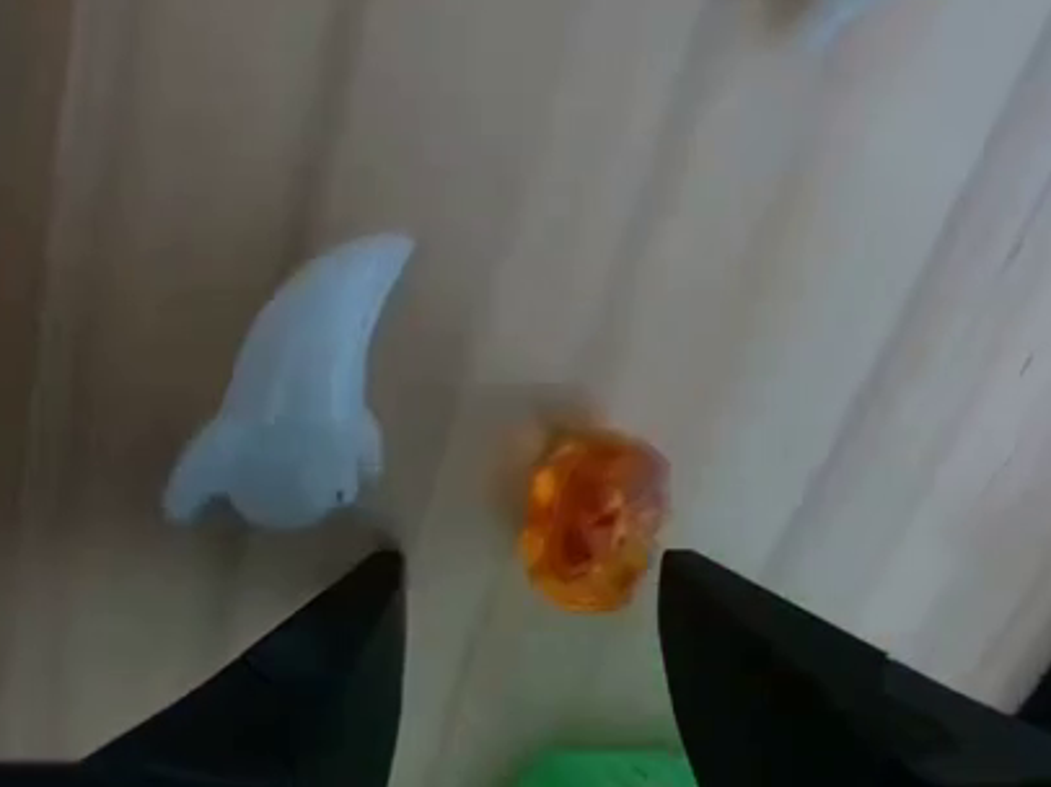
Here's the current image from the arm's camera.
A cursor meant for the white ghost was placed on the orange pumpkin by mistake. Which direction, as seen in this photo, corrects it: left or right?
left
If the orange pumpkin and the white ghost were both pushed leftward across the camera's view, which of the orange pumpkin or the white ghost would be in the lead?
the white ghost
